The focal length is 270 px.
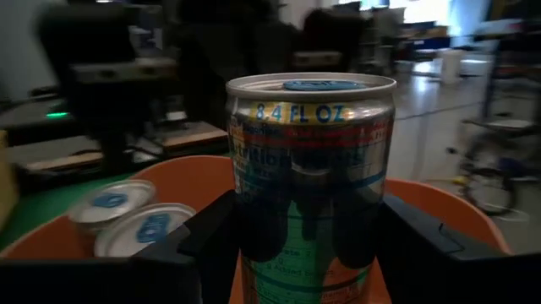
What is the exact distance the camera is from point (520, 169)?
1.998 metres

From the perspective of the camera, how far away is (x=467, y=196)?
173.3cm

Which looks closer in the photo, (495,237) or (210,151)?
(495,237)

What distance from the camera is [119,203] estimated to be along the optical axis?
190 mm

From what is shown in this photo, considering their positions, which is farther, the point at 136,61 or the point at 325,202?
the point at 136,61

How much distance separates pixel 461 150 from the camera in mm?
2421

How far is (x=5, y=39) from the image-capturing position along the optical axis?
11.201 feet

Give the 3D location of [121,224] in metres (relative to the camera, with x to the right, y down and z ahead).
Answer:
(-0.093, 0.044, 0.168)

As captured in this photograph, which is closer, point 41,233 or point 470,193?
point 41,233

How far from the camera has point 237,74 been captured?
6.53 inches

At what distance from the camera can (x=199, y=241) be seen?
6.5 centimetres

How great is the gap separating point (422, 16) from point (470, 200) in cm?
370.9

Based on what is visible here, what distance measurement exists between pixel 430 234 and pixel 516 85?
439.8 cm

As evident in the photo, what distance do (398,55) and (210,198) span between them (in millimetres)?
5035

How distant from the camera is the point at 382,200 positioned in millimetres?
86

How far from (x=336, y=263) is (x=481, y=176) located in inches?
86.68

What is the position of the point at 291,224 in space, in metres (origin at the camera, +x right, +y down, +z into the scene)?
(0.005, 0.020, 0.077)

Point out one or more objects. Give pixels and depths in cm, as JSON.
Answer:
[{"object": "white-and-blue can", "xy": [308, 182], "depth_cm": 7.2}]
